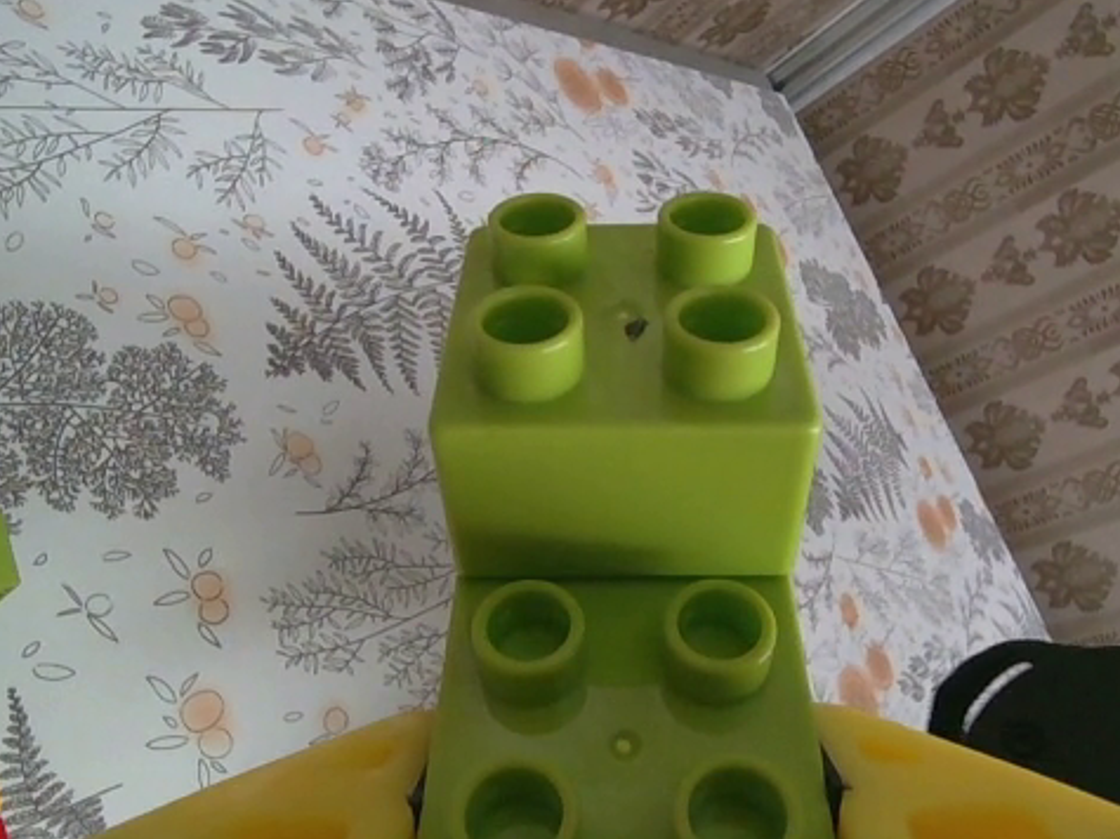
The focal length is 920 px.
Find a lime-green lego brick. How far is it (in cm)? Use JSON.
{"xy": [626, 477], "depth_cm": 7.6}
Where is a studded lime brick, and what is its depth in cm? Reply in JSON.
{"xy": [626, 420], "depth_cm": 7.2}
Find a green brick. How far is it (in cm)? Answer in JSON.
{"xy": [635, 719], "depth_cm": 7.5}
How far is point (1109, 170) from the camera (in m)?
0.760
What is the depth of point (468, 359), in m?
0.078
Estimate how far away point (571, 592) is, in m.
0.084
